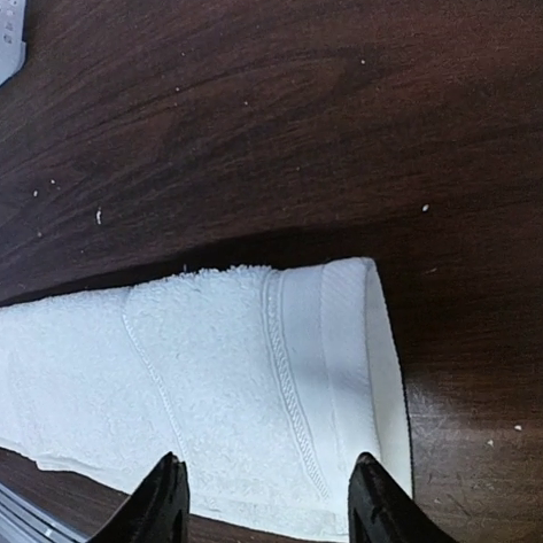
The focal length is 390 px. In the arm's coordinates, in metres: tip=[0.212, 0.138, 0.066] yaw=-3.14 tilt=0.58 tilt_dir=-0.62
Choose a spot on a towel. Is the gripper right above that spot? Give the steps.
Towel: pixel (258, 373)
Spot straight below the gripper: (310, 425)
Gap right in the picture ~ -0.018 m
Gap up in the picture ~ 0.016 m
Picture right, in the arm's axes = (cos(yaw), sin(yaw)) = (cos(-3.14), sin(-3.14)) = (-1.000, -0.002)
Picture up, in the arm's axes = (-sin(yaw), cos(yaw)) = (0.002, -1.000)
Move = gap right * picture right + gap up * picture up = -0.018 * (-1.000, -0.002) + 0.016 * (0.002, -1.000) = (0.018, -0.016) m
Target = tip + move = (0.212, 0.138) + (0.018, -0.016) = (0.230, 0.122) m
Length of the move = sqrt(0.018**2 + (-0.016)**2) = 0.024 m
Lined up (within 0.02 m)? 0.024 >= 0.02, so no
